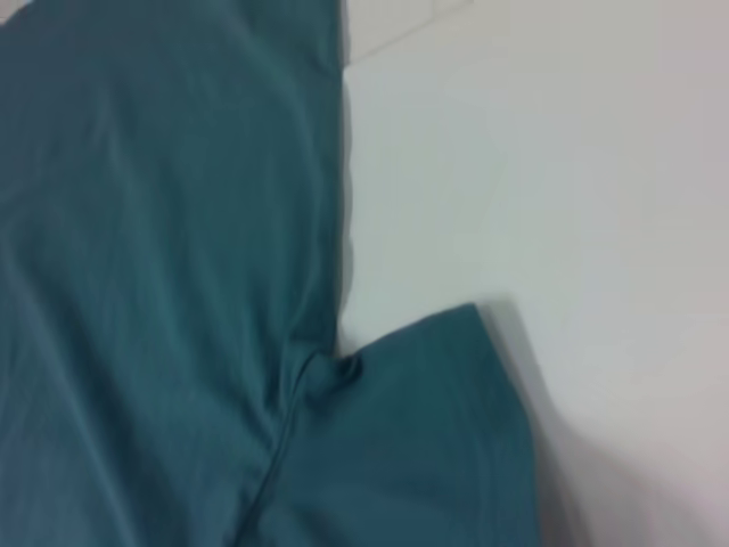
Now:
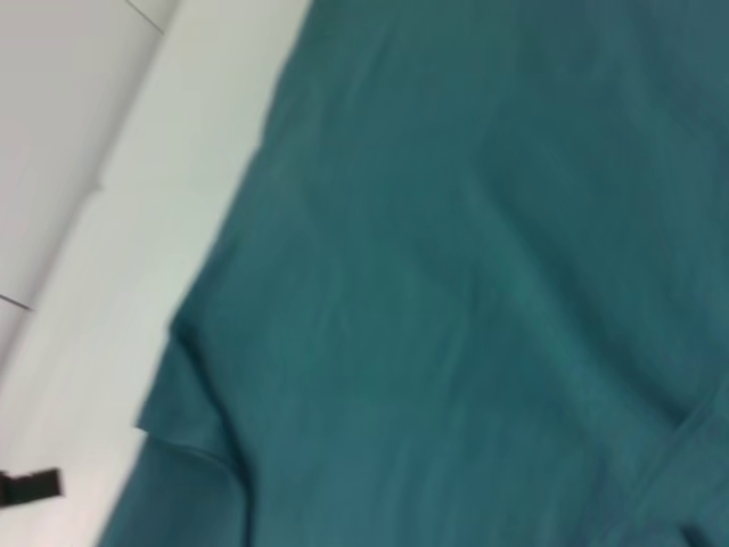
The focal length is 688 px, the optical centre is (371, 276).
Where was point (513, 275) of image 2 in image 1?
[39, 326]
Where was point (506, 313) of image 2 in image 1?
[35, 362]
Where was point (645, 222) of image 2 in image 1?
[125, 246]
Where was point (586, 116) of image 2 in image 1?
[86, 176]
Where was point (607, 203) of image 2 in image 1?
[102, 240]
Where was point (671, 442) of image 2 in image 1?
[143, 417]
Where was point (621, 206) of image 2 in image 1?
[110, 239]
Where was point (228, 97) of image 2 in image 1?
out of view
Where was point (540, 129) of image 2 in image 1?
[57, 196]
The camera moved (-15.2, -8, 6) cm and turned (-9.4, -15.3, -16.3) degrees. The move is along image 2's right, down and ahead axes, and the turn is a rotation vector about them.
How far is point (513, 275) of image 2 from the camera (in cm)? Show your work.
Same point in image 1: (39, 326)
Lens distortion: small
Corrected for the turn = (39, 326) rotated by (9.4, 15.3, 16.3) degrees = (255, 151)
Parallax in x = 255 - 513 = -258 px
Pixels from centre = 255 - 371 = -116 px
Depth = (focal length · move right - pixels from centre · move ahead) / parallax = (688 · (-15.2) - (-116) · 6) / (-258) = (-10457.6 - (-696)) / (-258) = -9761.6 / (-258) = 37.8 cm
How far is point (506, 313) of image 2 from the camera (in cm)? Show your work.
Same point in image 1: (35, 362)
Lens distortion: small
Corrected for the turn = (35, 362) rotated by (9.4, 15.3, 16.3) degrees = (244, 182)
Parallax in x = 244 - 506 = -262 px
Pixels from centre = 244 - 371 = -127 px
Depth = (focal length · move right - pixels from centre · move ahead) / parallax = (688 · (-15.2) - (-127) · 6) / (-262) = (-10457.6 - (-762)) / (-262) = -9695.6 / (-262) = 37.0 cm
